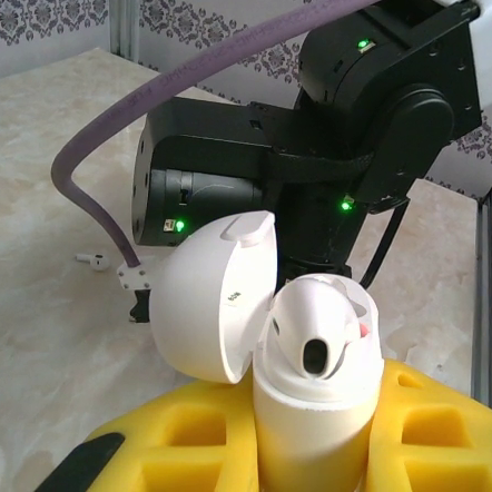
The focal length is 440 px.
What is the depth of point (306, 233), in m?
0.232
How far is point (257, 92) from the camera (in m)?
0.804
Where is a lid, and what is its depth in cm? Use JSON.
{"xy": [214, 285], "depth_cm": 6.4}
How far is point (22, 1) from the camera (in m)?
0.616
